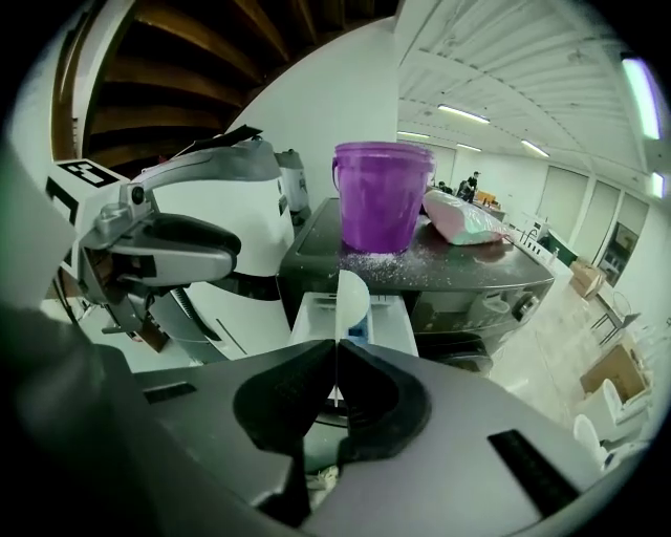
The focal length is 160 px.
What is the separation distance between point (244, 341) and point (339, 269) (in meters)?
0.552

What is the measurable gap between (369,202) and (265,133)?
1.608 m

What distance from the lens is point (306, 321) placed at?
222mm

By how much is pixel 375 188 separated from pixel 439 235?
0.235 meters

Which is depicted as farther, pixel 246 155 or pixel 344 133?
pixel 344 133

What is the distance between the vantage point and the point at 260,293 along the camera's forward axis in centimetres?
46.3

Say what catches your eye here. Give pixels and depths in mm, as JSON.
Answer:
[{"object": "scoop", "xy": [354, 298], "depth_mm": 124}]

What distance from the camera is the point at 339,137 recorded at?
121.5 centimetres

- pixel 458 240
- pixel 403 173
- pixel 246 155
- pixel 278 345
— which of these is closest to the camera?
pixel 403 173

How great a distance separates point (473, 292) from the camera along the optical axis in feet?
0.608

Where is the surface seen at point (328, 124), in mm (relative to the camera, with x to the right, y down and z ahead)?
(-76, -1215, 1139)

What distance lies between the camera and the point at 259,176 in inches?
15.02

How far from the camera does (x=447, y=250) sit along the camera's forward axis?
0.278 metres

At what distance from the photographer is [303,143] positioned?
123.1cm

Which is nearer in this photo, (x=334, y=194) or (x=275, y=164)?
(x=275, y=164)

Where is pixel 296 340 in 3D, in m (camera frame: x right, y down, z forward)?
(-0.054, 0.101, 0.192)

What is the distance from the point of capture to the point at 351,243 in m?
0.286

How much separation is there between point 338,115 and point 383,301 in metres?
1.584
